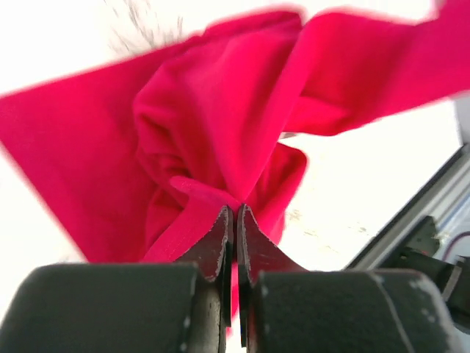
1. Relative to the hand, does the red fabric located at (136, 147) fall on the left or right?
left
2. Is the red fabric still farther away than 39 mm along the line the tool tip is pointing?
yes
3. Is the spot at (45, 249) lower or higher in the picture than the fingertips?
lower
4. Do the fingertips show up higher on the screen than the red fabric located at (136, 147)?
no
